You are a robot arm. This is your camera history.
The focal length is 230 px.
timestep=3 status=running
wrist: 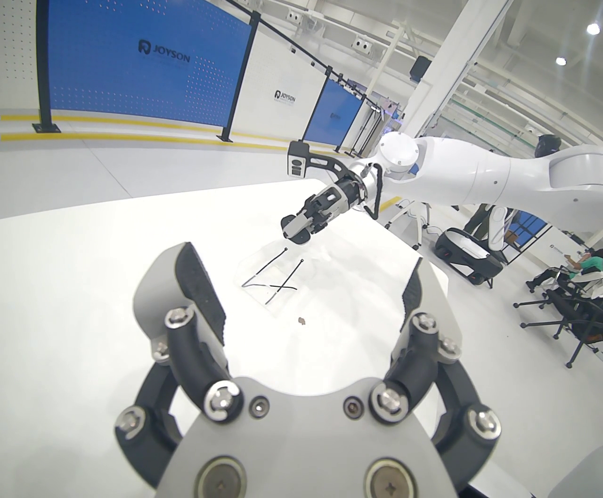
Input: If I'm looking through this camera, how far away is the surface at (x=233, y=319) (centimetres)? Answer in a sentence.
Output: The range from the camera to the surface at (x=233, y=319) is 29.8 cm.
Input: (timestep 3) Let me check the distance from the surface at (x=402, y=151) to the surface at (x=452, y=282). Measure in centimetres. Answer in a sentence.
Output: The distance separating the surface at (x=402, y=151) and the surface at (x=452, y=282) is roughly 238.8 cm.
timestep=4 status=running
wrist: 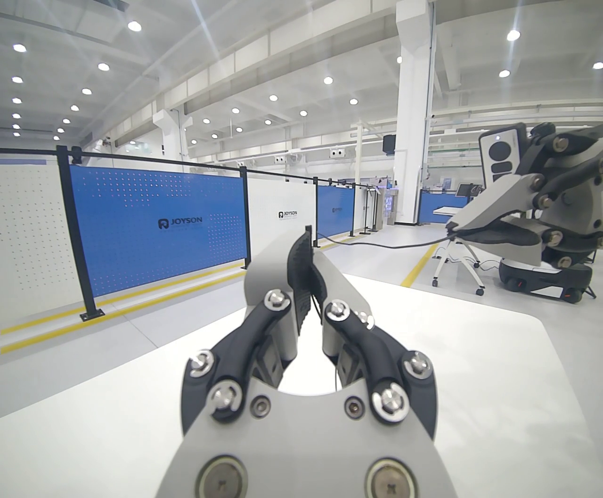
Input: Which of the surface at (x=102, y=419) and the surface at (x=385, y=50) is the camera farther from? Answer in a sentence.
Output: Seen from the camera, of the surface at (x=102, y=419) and the surface at (x=385, y=50) the further one is the surface at (x=385, y=50).
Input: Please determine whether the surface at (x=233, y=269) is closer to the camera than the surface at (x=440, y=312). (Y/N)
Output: N
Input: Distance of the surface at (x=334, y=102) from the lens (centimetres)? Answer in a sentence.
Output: Looking through the camera, the surface at (x=334, y=102) is about 544.2 cm away.
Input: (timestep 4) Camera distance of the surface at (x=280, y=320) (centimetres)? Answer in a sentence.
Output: The depth of the surface at (x=280, y=320) is 8.6 cm.
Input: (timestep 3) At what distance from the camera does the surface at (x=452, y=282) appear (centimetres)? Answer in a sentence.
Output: The distance from the camera to the surface at (x=452, y=282) is 229.1 cm.
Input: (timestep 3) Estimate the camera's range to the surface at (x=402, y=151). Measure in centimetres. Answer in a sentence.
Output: The surface at (x=402, y=151) sits 38.2 cm from the camera.
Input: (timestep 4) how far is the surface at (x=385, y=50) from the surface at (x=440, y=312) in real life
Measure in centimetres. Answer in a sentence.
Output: As the crow flies, the surface at (x=440, y=312) to the surface at (x=385, y=50) is 538.9 cm.
